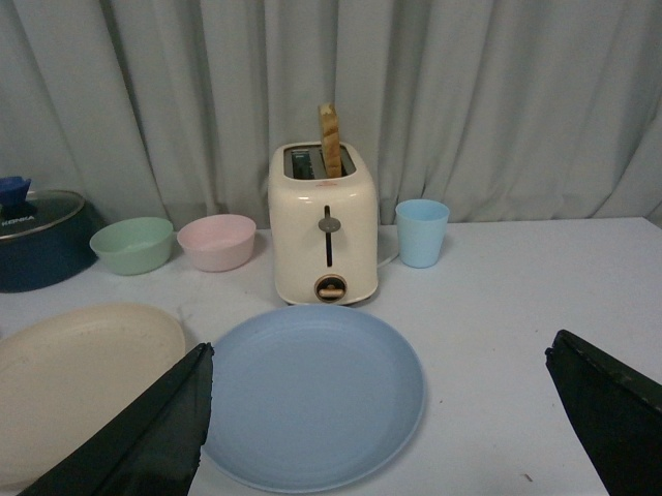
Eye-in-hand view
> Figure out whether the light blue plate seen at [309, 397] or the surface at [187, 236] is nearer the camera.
the light blue plate seen at [309, 397]
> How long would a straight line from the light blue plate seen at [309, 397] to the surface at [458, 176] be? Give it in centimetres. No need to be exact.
44 centimetres
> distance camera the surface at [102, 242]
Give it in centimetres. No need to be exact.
64 centimetres
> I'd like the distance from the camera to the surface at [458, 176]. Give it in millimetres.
676 millimetres
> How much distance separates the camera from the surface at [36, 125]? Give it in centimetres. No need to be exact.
61 centimetres
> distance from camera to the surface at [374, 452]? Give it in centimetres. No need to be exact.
35 centimetres
